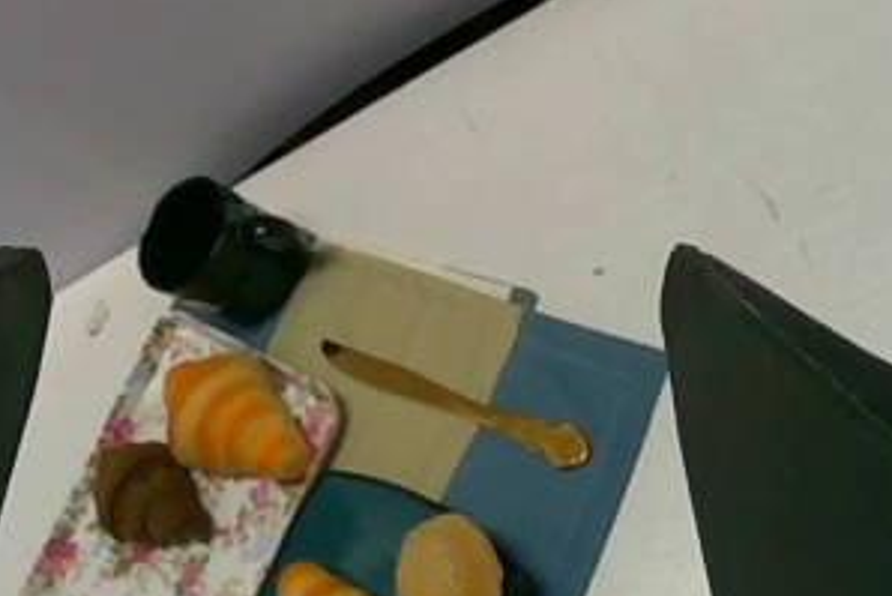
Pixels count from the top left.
> Regardless of apparent size in the photo, which is smaller, the round bun @ (450, 567) or the dark mug @ (217, 253)?
A: the round bun
B: the dark mug
A
> Which way does the gold knife @ (558, 444) have to go in the picture to reach the dark mug @ (217, 253)? Up or down?
A: up
B: down
A
> Going by the picture alone, is the orange croissant @ (231, 429) up or down from the round bun @ (450, 567)? Select one.
A: down
B: up
B
> From the camera's view, does the orange croissant @ (231, 429) sit to the right or to the left of the gold knife @ (558, 444)?
A: right
B: left
B
> Which side of the image would the dark mug @ (217, 253) move toward on its way to the round bun @ (450, 567), the left or the right?
A: left
B: right
B
